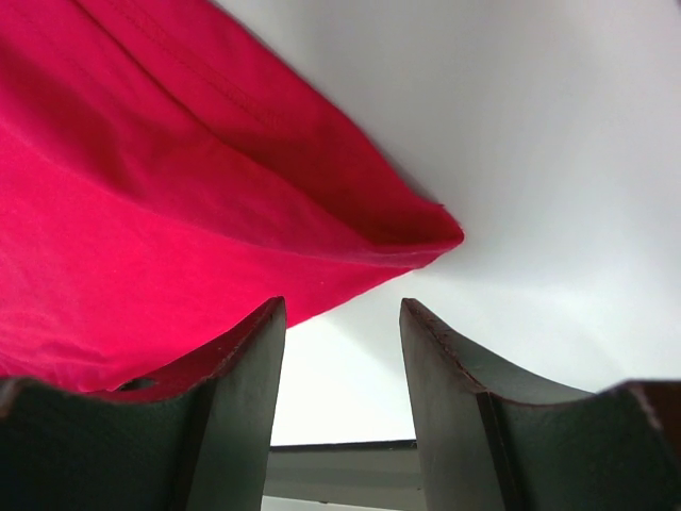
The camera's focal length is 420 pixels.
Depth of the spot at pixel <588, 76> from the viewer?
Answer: 9.6 cm, roughly.
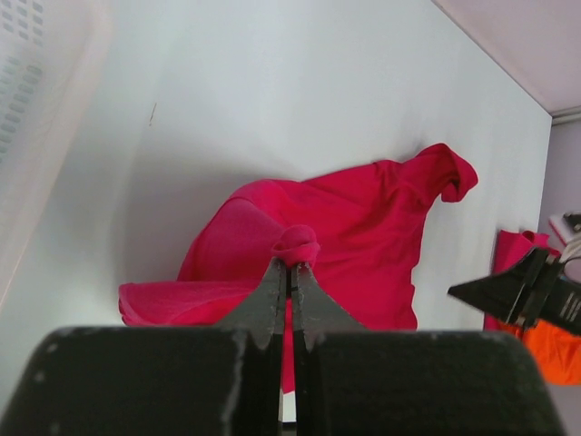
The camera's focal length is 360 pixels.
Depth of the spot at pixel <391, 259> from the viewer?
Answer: 55.0 cm, roughly.
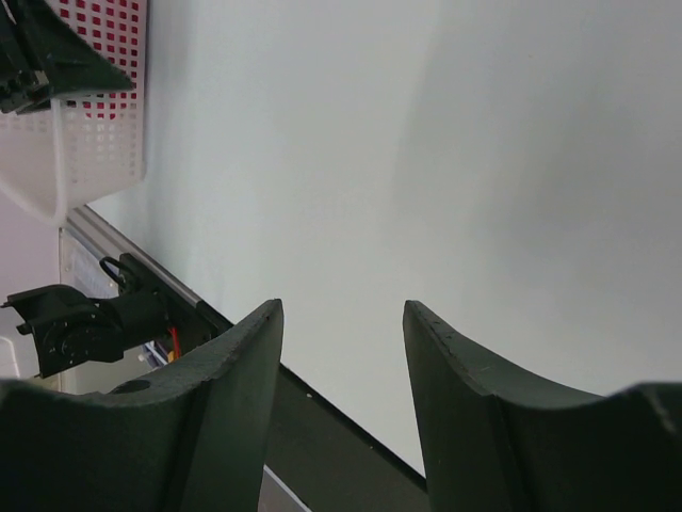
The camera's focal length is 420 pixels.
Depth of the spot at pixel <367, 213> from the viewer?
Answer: 31.0 cm, roughly.
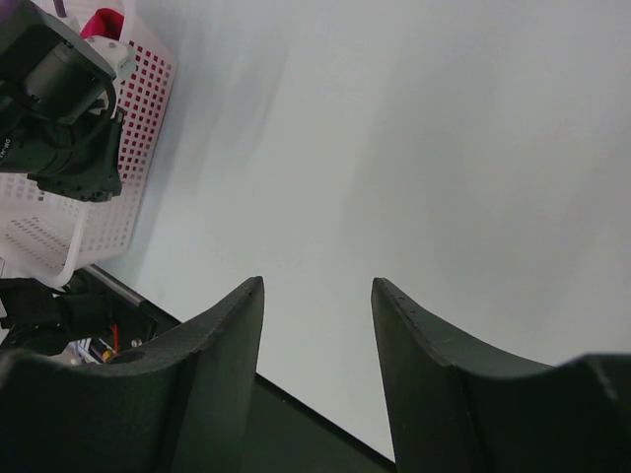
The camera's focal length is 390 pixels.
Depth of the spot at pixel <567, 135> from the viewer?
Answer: 30.2 cm, roughly.
